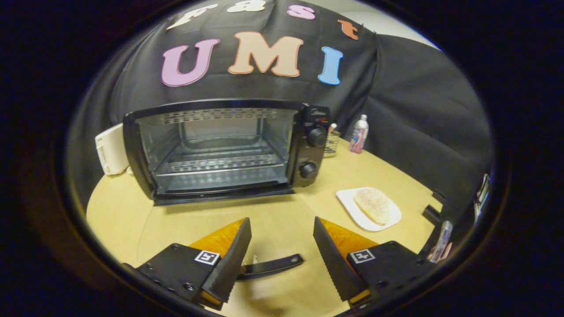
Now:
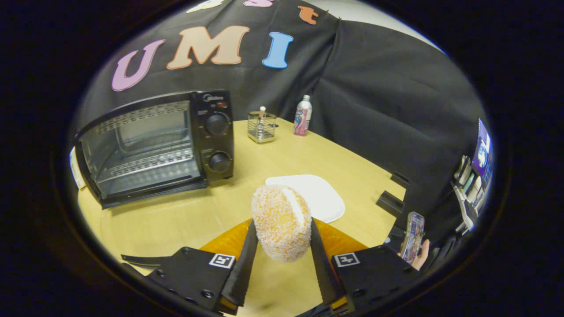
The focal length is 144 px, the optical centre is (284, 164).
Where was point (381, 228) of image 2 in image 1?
[424, 234]
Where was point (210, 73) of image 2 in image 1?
[270, 83]
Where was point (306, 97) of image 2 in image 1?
[364, 116]
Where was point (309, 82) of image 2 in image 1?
[358, 100]
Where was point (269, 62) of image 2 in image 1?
[325, 78]
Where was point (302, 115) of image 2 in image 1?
[360, 133]
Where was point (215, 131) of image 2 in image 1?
[319, 143]
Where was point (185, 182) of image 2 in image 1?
[268, 186]
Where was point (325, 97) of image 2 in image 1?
[373, 116]
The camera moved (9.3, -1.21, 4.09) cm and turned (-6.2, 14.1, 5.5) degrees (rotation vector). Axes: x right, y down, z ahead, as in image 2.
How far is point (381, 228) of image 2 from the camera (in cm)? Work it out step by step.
In image 1: (424, 234)
Lens distortion: too large to triangulate
Depth: about 20.7 cm
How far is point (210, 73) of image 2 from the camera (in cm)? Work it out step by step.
In image 1: (270, 83)
Lens distortion: too large to triangulate
Depth: about 46.4 cm
